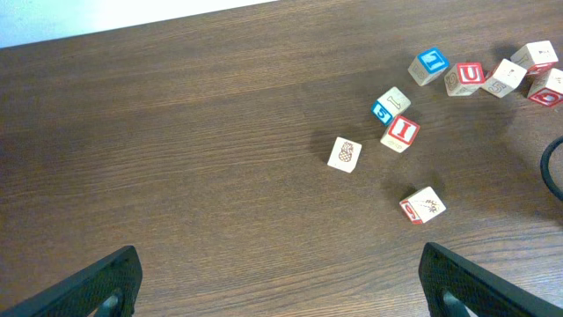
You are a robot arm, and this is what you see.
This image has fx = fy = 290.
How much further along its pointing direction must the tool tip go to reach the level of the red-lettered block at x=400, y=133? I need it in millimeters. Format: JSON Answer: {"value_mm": 247}
